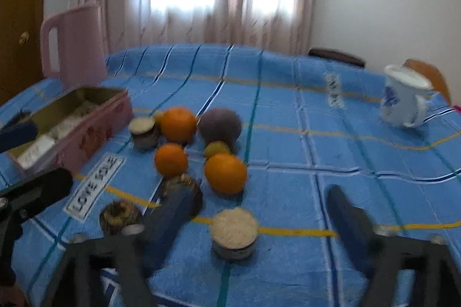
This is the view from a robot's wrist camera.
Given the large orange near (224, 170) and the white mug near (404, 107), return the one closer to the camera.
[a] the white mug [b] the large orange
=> [b]
